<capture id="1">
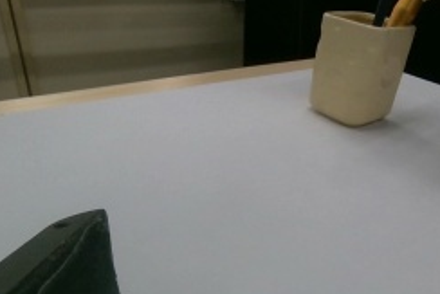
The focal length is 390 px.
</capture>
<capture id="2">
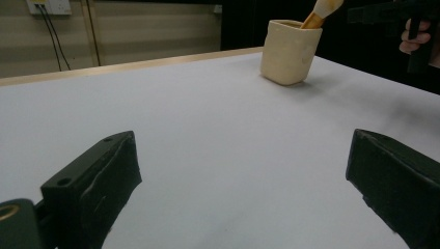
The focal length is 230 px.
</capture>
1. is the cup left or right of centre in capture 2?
Right.
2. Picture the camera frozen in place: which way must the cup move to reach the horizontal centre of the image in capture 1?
Left.
